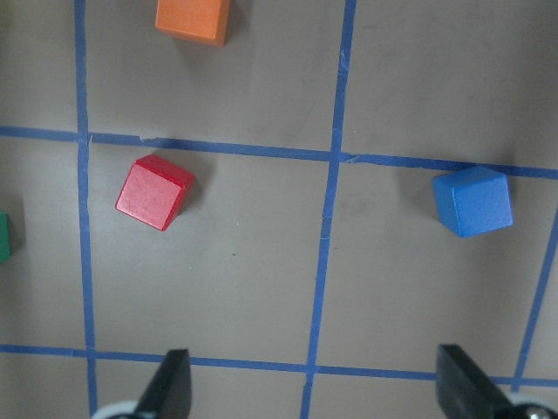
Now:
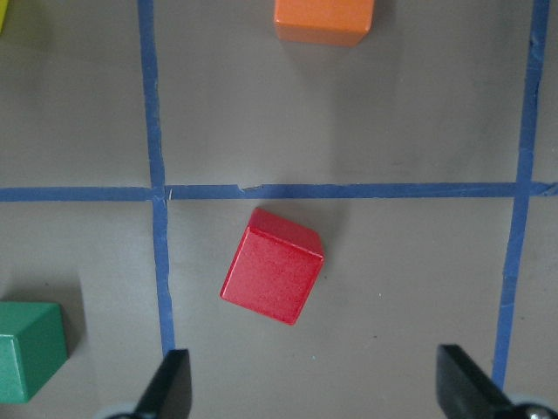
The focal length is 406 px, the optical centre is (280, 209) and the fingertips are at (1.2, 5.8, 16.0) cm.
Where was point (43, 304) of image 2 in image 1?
out of view
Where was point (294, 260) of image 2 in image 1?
[165, 186]
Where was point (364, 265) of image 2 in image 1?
[227, 202]
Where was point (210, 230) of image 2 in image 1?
[118, 167]
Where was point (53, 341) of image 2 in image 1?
[0, 240]
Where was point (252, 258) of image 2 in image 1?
[136, 183]
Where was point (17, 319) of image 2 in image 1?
out of view
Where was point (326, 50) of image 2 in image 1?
[203, 46]
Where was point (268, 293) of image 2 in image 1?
[146, 207]
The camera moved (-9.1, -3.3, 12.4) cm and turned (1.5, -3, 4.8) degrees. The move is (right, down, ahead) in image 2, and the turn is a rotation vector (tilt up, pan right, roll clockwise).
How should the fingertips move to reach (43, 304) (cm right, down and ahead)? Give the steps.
Same point in image 1: out of view, so can't triangulate
Estimated depth ≈ 29.2 cm
Right of the camera ≈ -17.2 cm
Down from the camera ≈ 6.8 cm
Offset = (right, down, depth) − fingertips = (-17.2, 6.8, 29.2) − (1.2, 5.8, 16.0) = (-18.4, 1.0, 13.2) cm
Would closing now pinch that exact spot? no
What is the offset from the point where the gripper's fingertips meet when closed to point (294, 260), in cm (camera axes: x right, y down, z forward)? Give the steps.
Same point in image 1: (165, 186)
Lens distortion: small
With the camera's turn undone = (165, 186) rotated by (-1.5, 3, -4.8) degrees = (187, 206)
Disparity in x = 187 − 294 = -107 px
Pixels from centre = 187 − 280 = -93 px
Depth = (focal length × move right − pixels from centre × move ahead) / disparity = (406 × (-9.1) − (-93) × 12.4) / (-107) = (-3694.6 − (-1153.2)) / (-107) = -2541.4 / (-107) = 23.8 cm
Right of the camera = (x − centre x) × depth / focal length = (294 − 280) × 23.8 / 406 = 0.8 cm
Down from the camera = (y − centre y) × depth / focal length = (260 − 209) × 23.8 / 406 = 3.0 cm
Offset = (right, down, depth) − fingertips = (0.8, 3.0, 23.8) − (1.2, 5.8, 16.0) = (-0.4, -2.8, 7.8) cm
Would closing now pinch that exact spot? no
